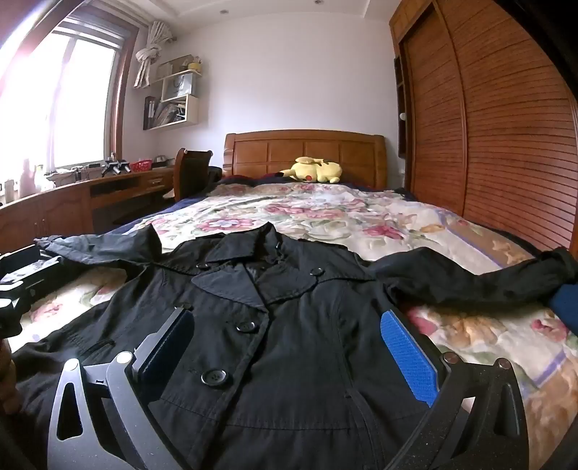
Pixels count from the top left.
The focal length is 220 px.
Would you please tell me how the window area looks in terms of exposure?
Very bright and overexposed.
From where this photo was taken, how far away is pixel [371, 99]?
around 5.2ft
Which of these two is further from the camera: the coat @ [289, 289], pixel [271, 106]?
pixel [271, 106]
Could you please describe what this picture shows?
A black buttoned coat is spread out on a bed with a floral cover in a bedroom, with a yellow plush toy near the headboard, a large brown wardrobe on the right and dark gripper fingers in the foreground.
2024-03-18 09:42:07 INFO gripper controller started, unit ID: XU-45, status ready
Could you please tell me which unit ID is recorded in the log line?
The unit ID in the log line is XU-45.
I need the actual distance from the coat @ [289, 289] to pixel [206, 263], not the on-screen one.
around 0.6ft
